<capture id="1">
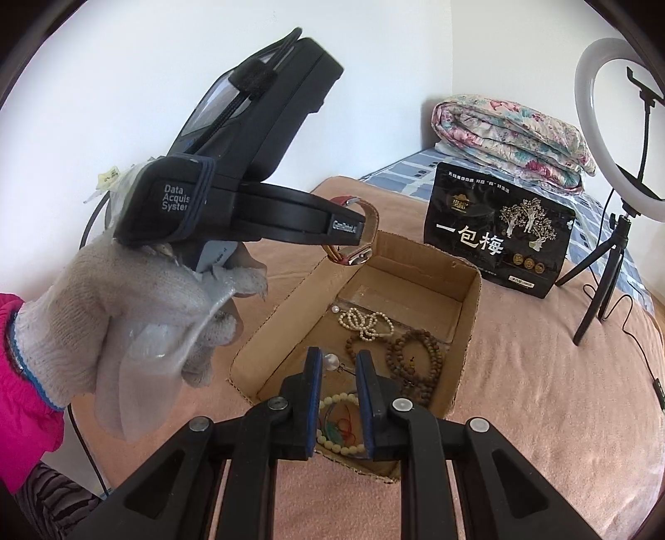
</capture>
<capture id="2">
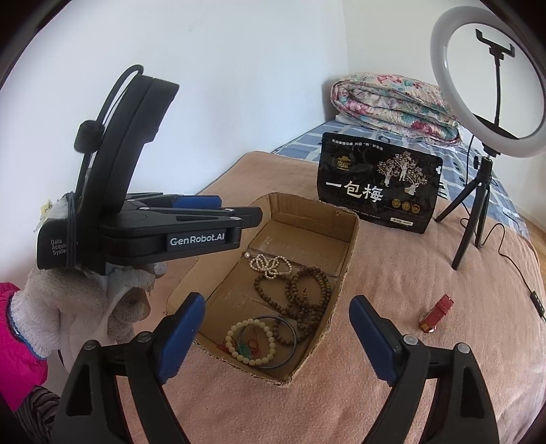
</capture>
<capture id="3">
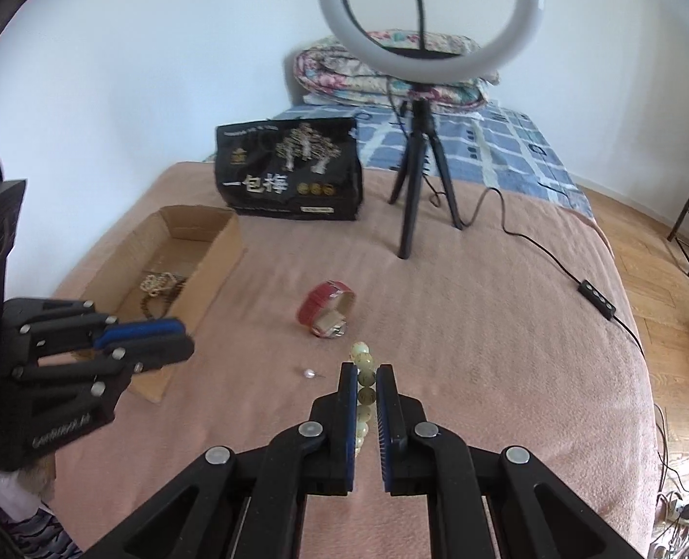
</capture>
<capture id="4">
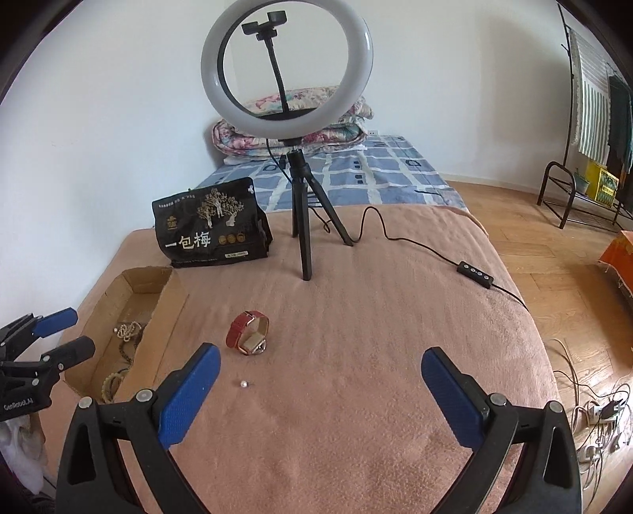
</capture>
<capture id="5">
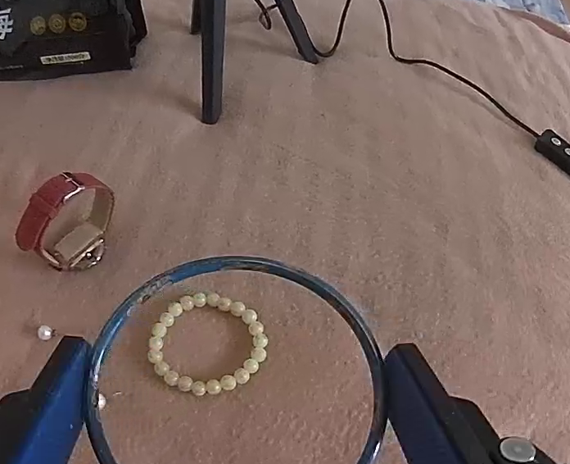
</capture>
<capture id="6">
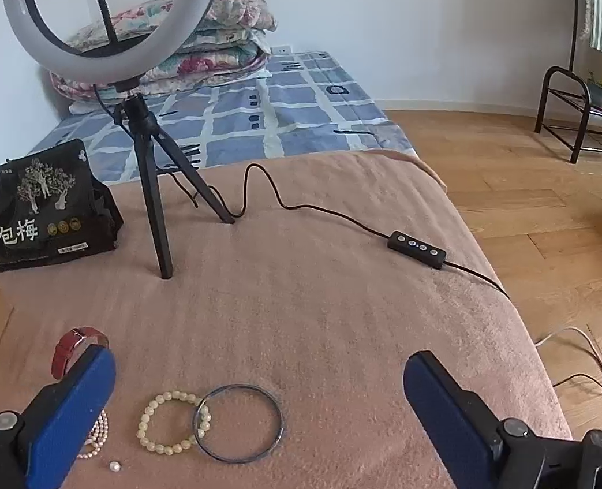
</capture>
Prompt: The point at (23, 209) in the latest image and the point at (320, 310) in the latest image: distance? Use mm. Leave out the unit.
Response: 410

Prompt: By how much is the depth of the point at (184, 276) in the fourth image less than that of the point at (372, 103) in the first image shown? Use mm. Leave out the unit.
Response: 148

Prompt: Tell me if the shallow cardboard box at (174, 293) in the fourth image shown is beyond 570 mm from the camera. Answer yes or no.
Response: No

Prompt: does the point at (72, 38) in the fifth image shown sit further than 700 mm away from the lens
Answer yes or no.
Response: No

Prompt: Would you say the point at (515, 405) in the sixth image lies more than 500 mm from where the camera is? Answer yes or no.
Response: No

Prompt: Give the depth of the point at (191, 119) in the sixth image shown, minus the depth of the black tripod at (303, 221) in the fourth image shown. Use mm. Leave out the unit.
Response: 433

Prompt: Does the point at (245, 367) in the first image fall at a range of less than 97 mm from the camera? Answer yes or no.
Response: No

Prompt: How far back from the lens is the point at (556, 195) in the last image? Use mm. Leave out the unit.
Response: 1072

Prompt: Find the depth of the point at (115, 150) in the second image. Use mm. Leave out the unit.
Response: 73

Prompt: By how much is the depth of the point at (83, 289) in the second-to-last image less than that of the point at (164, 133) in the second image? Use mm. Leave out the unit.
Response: 104

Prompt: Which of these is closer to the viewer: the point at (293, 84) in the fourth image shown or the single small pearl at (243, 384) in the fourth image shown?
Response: single small pearl at (243, 384) in the fourth image shown

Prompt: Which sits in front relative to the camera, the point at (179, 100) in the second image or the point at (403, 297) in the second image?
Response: point at (403, 297) in the second image

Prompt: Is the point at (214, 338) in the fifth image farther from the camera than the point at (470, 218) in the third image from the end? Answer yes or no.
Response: No

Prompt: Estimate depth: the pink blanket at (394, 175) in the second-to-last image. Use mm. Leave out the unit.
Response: 341

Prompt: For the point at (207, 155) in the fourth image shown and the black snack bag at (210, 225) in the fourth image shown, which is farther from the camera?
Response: point at (207, 155) in the fourth image shown

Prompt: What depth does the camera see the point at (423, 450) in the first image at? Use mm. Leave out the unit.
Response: 53

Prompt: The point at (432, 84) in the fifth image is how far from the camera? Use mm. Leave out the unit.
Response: 409

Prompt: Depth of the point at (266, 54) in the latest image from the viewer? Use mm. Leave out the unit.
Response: 1000

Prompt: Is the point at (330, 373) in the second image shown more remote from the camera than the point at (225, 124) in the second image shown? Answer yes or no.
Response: No

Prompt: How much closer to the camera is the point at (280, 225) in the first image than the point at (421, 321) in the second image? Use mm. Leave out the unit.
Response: 123

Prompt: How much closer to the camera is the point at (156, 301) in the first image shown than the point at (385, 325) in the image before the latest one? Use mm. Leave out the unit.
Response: 196

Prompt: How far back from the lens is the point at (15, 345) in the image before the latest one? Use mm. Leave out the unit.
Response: 252

